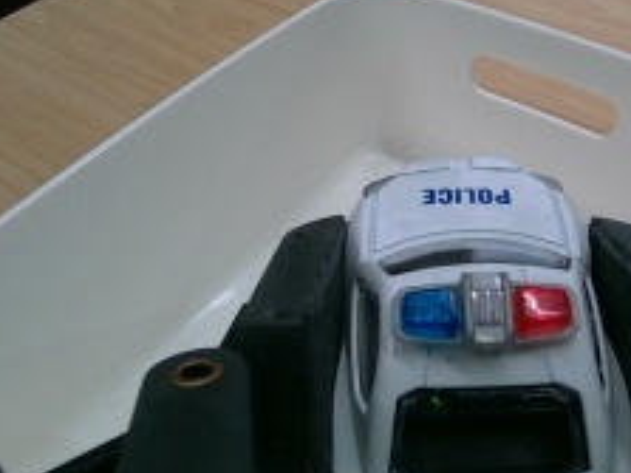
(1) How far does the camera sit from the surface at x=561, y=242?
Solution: 8.7 centimetres.
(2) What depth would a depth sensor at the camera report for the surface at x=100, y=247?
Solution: 24.2 centimetres.
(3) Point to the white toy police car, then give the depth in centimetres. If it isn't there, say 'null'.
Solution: x=473, y=361, 7.9 centimetres
